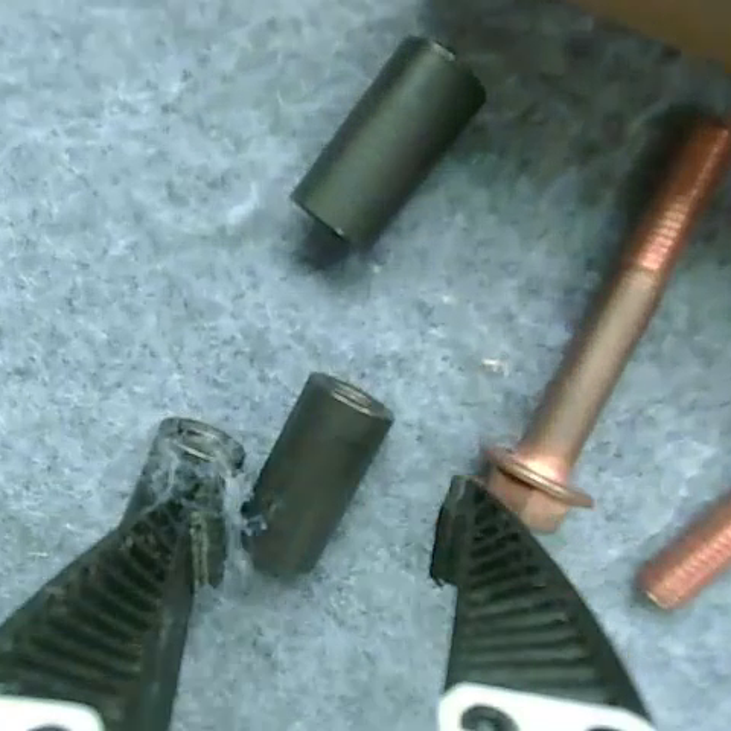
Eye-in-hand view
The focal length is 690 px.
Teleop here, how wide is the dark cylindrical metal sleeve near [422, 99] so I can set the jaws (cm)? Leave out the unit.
1.6

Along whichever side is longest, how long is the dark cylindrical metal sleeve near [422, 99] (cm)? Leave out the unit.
3.4

